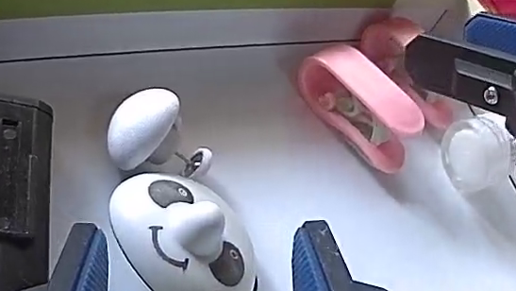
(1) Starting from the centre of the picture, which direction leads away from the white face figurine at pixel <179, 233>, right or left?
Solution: right
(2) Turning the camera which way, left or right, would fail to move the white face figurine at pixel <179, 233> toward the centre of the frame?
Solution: right
